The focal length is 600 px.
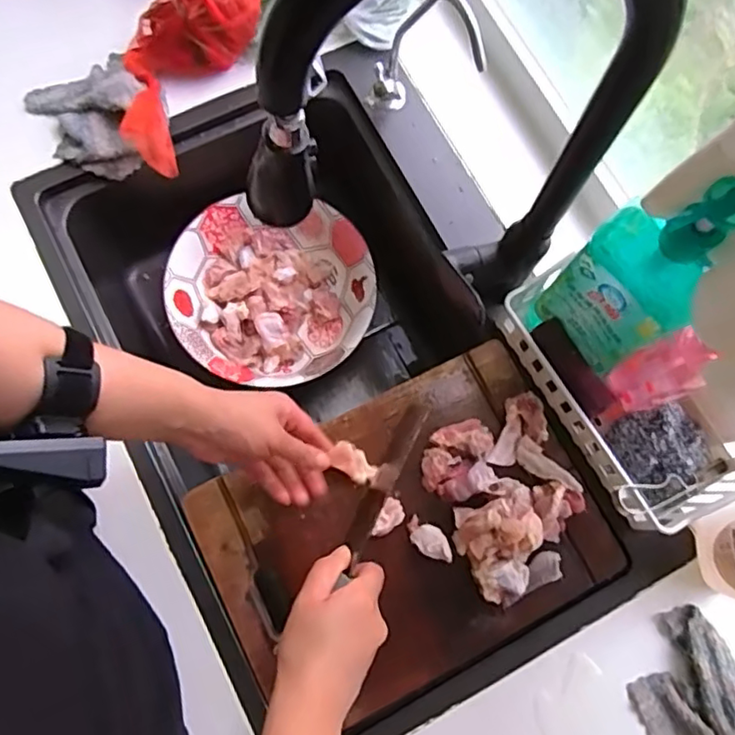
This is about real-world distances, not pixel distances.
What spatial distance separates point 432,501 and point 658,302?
0.902 ft

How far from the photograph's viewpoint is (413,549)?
1.897ft

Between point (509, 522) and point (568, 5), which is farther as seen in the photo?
point (568, 5)

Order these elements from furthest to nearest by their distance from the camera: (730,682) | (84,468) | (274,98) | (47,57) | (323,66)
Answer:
(47,57) → (323,66) → (730,682) → (84,468) → (274,98)

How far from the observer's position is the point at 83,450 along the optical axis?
40.3 cm

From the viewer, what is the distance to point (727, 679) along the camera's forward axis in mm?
538

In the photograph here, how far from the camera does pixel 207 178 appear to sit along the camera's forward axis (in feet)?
2.545

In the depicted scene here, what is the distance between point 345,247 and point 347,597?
0.501 m

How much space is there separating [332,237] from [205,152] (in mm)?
193

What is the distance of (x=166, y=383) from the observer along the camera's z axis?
451mm

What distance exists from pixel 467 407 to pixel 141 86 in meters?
0.497

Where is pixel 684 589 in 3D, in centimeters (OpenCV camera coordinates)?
(31.0, 21.8, 58.0)

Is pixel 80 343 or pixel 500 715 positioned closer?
pixel 80 343

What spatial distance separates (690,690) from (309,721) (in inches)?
14.80

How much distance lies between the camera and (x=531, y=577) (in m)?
0.558

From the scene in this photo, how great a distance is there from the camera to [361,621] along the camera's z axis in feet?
1.460

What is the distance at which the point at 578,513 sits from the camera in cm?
57.4

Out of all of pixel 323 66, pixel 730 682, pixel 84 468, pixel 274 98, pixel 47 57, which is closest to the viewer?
pixel 274 98

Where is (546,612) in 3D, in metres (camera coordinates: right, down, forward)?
(0.172, 0.236, 0.570)

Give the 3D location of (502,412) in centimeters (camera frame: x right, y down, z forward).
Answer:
(13.9, 4.7, 61.7)

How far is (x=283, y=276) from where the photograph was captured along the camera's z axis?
0.807 m

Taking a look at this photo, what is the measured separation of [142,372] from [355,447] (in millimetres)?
231

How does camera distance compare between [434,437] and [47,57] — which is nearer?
[434,437]
